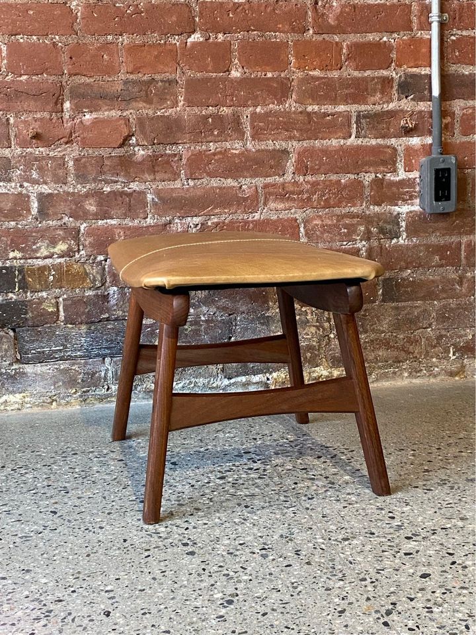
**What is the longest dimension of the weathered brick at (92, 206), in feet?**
0.7 ft

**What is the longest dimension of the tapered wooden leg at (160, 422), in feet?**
1.0 ft

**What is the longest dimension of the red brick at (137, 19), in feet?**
0.7 ft

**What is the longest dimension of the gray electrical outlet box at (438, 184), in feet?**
0.4 ft

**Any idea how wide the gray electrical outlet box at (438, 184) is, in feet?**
0.2 ft

